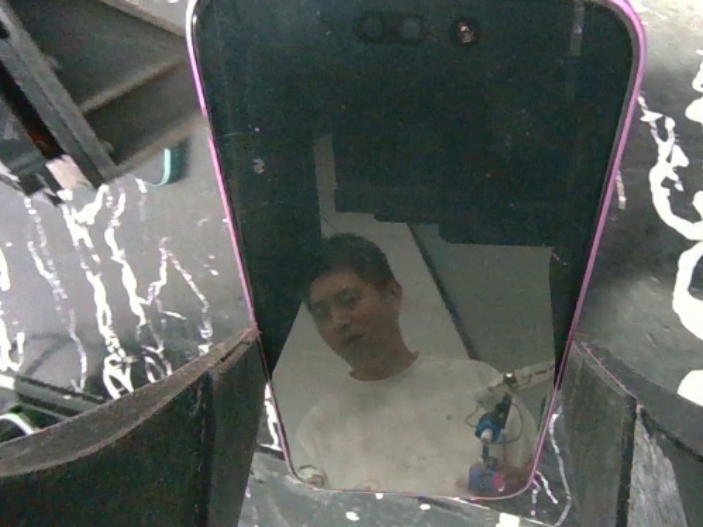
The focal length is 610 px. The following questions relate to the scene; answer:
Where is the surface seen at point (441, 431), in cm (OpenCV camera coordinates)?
(2.3, 4.2, 14.9)

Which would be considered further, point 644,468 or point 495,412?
point 495,412

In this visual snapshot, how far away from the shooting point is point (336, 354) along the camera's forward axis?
13.8 cm

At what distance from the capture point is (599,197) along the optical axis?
0.102 m

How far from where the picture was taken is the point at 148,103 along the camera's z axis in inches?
8.98

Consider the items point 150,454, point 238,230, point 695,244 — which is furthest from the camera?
point 695,244

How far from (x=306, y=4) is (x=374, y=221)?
1.54 inches

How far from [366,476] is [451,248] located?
3.11 inches

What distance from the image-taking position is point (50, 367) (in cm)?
46.4

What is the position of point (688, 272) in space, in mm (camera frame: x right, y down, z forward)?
(114, 3, 192)

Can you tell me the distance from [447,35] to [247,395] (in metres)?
0.084

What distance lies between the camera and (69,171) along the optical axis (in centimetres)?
20.1

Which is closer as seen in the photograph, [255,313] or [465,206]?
[465,206]

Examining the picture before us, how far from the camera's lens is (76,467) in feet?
0.247

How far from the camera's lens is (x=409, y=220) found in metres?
0.112

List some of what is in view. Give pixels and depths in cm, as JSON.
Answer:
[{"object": "phone", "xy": [410, 213], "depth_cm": 11.1}]

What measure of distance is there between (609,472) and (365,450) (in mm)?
70

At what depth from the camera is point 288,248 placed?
0.398 feet
